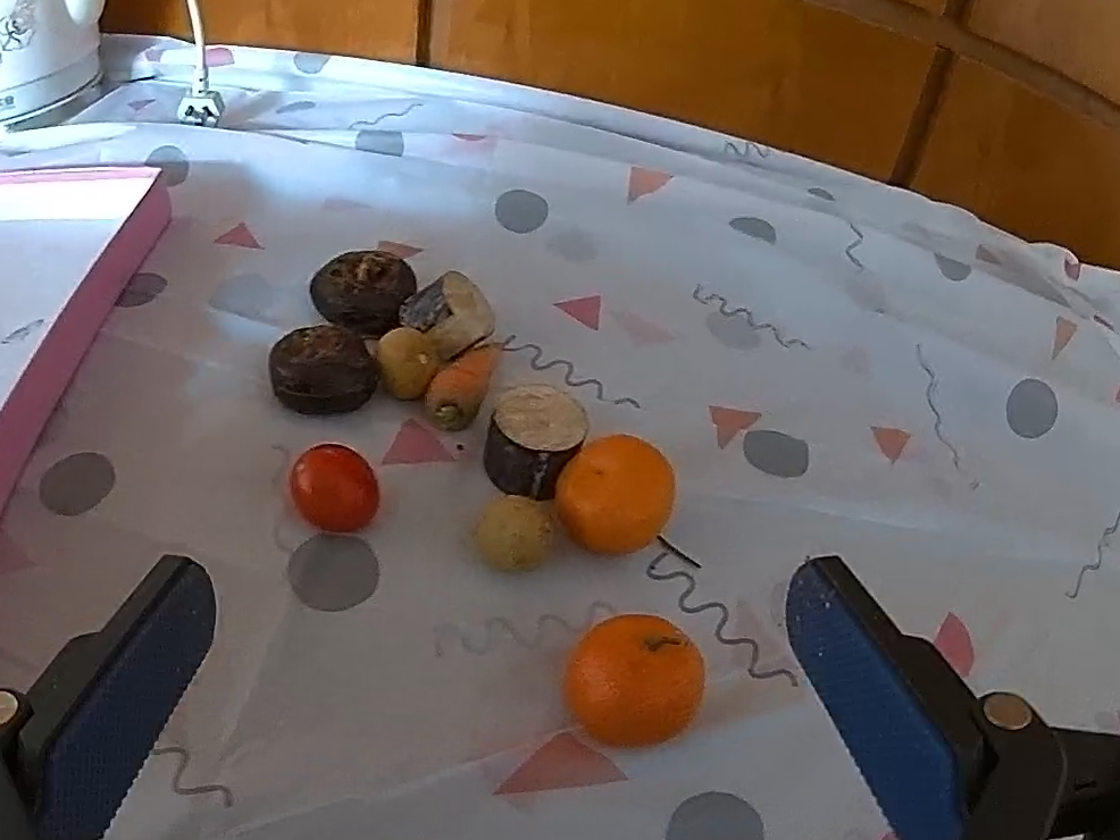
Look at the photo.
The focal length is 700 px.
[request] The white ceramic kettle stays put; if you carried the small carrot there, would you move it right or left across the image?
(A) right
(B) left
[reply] B
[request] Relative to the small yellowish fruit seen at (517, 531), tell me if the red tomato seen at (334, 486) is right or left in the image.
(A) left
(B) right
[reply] A
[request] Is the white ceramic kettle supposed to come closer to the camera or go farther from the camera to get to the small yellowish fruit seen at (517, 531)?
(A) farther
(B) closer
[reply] B
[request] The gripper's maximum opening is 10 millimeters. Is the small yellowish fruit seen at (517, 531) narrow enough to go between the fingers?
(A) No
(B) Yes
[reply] A
